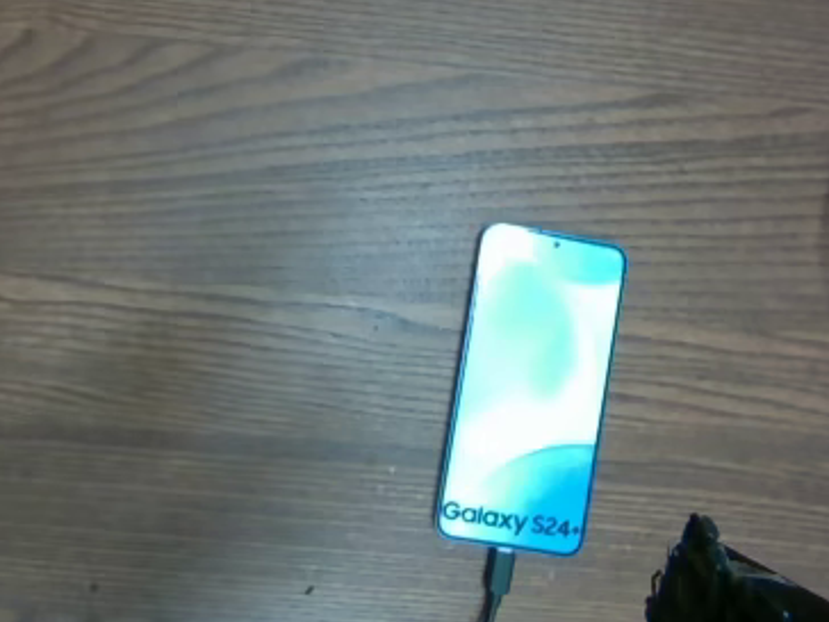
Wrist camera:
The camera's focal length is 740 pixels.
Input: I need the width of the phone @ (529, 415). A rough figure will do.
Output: 7 cm
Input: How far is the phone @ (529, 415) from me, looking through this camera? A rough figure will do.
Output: 37 cm
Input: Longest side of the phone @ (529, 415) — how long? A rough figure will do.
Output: 16 cm
